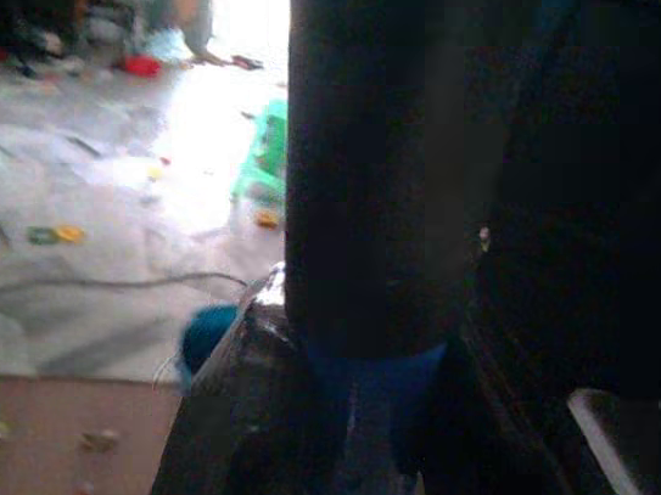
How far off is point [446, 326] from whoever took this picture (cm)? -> 6.5 cm
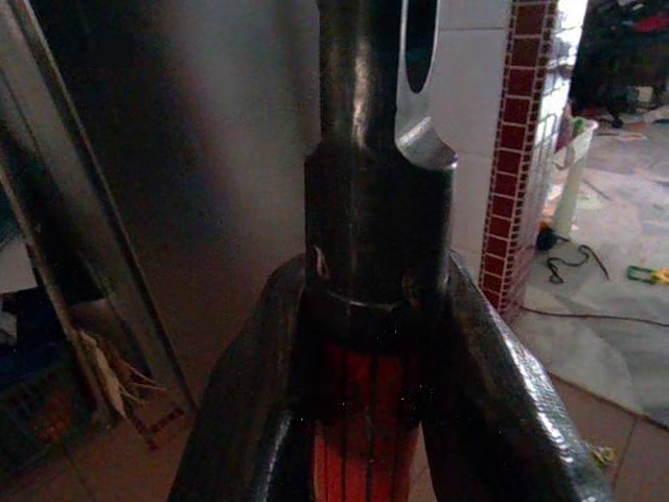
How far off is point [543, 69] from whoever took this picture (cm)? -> 70.7 cm
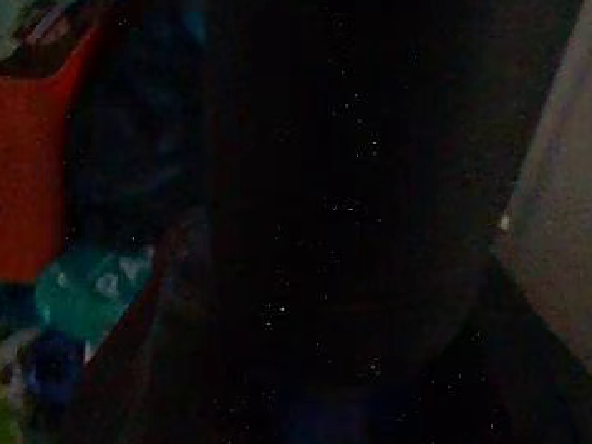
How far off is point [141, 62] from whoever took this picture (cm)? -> 55.7 cm
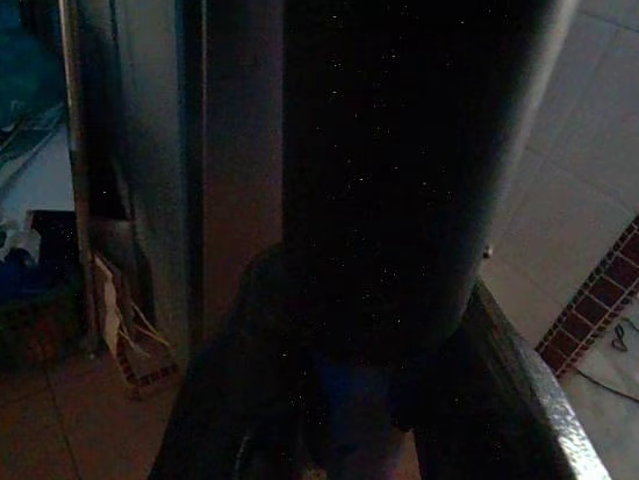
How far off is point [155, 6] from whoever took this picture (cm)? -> 48.1 cm
